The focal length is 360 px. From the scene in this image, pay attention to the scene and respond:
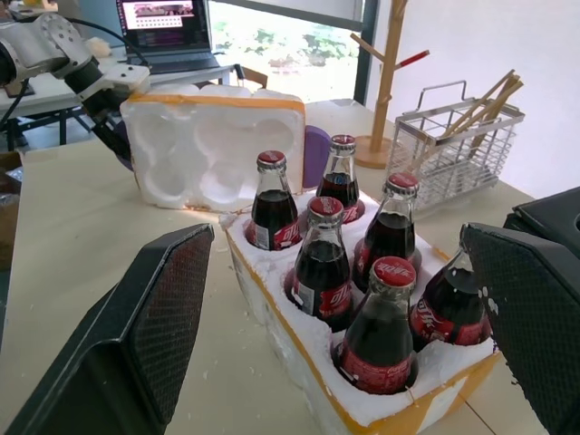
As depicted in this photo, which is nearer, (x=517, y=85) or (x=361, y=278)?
(x=361, y=278)

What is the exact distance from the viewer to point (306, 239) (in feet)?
0.943

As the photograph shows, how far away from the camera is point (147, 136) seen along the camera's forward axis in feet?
1.632

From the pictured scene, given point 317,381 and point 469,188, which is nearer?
point 317,381

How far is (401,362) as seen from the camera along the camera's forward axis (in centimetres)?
23.6

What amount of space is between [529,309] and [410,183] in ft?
0.759

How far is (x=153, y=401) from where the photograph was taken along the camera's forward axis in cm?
6.4

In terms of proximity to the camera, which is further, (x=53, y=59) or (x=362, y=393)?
(x=53, y=59)

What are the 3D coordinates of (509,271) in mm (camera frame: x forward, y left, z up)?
(80, -50, -12)

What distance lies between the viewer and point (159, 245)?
0.258 ft

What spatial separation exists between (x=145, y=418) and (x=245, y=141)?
455mm

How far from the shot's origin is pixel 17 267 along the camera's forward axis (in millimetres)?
481

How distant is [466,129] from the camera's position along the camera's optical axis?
0.500 metres

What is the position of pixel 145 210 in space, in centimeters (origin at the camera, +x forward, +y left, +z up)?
(59.5, 23.4, 1.1)

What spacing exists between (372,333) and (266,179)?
174mm

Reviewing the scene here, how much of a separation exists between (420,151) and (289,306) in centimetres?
36.6

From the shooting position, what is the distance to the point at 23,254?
0.504 metres
